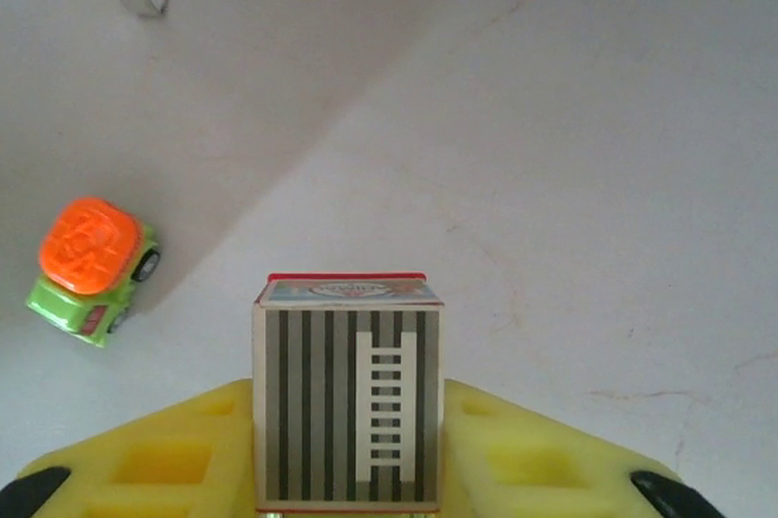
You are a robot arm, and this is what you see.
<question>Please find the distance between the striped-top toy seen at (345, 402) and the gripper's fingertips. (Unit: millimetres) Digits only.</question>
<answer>18</answer>
